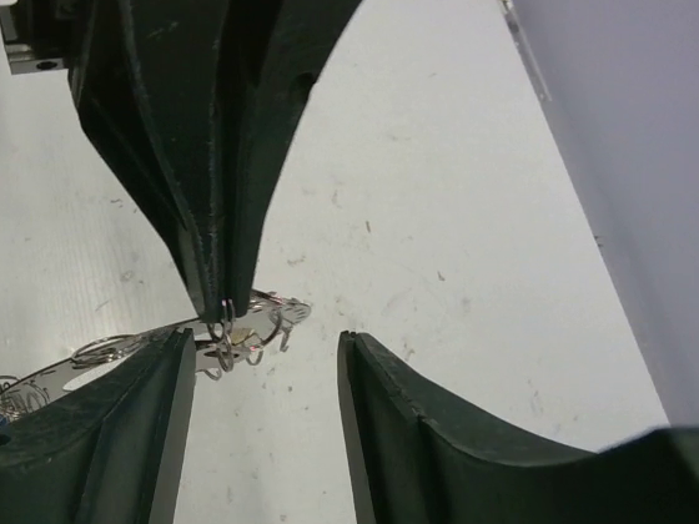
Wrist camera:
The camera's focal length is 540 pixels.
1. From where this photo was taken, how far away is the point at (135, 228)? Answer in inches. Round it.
About 16 in from the camera.
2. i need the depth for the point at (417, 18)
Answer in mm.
716 mm from the camera.
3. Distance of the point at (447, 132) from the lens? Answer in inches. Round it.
Maybe 26 in.
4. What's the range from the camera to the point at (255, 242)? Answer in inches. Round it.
Roughly 6 in.
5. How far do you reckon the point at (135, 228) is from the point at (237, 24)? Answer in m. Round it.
Roughly 0.32 m in a straight line.
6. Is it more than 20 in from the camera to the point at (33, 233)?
No
